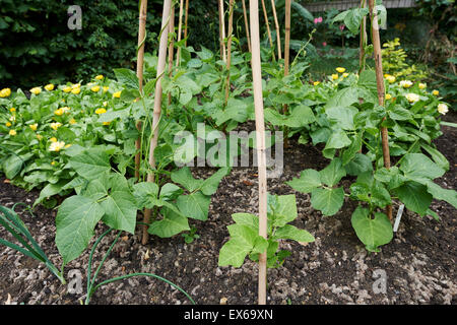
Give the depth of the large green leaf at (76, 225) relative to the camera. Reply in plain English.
Looking through the camera, the large green leaf at (76, 225) is about 0.781 m away.
